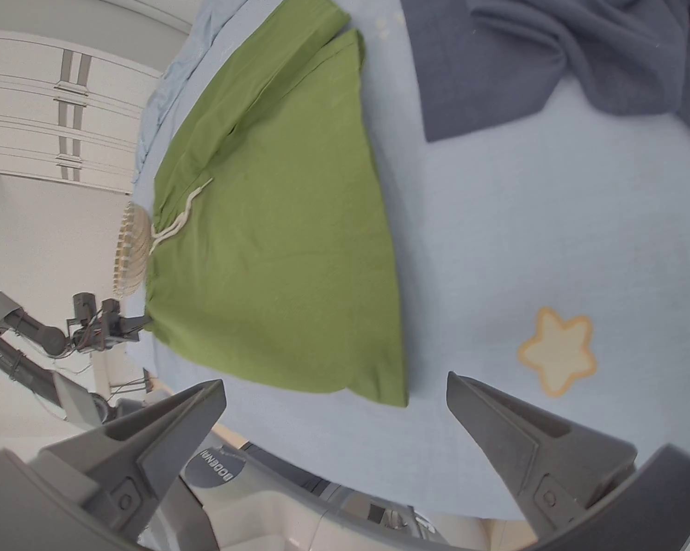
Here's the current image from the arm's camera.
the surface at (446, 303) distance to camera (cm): 11
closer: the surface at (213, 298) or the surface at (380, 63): surface at (380, 63)
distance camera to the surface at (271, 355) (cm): 17
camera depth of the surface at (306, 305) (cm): 17
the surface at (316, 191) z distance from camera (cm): 17
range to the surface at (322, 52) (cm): 17
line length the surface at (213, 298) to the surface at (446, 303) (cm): 25
